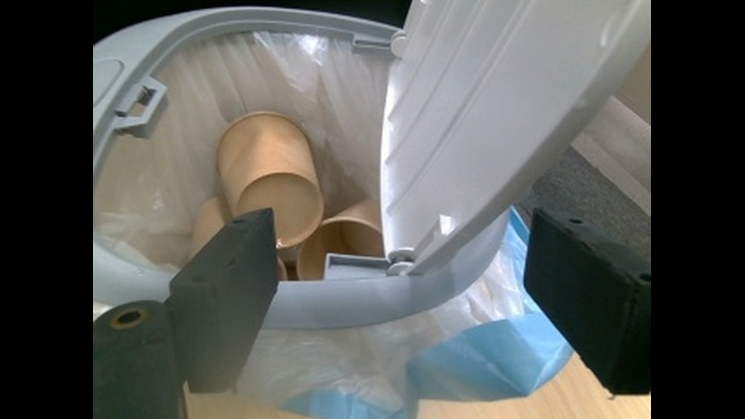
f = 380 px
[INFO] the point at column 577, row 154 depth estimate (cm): 148.5
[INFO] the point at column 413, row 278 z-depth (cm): 12.8
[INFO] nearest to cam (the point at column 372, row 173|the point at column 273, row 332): point at column 273, row 332
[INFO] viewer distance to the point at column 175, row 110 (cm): 23.1
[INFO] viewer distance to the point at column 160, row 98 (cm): 17.6
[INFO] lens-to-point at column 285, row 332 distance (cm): 12.9
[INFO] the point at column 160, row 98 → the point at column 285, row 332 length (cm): 12.7
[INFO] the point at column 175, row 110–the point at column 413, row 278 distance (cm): 18.9
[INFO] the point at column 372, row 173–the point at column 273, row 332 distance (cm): 17.8
